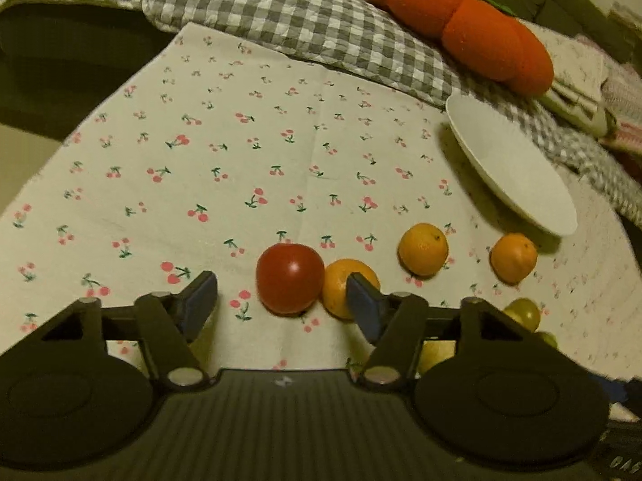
(1) Assuming grippers parked at each side edge of the image and the closer one picks things up, will the right gripper pick up the white plate @ (502, 155)?
Solution: Yes
(2) If a sideways scanning beam hits the red tomato @ (288, 271) after the blemished orange @ (422, 249), is it travelling toward the left or right?
Solution: Left
(3) If the camera pans steadily, which direction, right or left, makes the white plate @ (502, 155) drop out of view soonest?
Solution: Left
(4) With the photo rotated by two full turns, is the red tomato @ (288, 271) to the left or right of the blemished orange @ (422, 249)?
Solution: Left
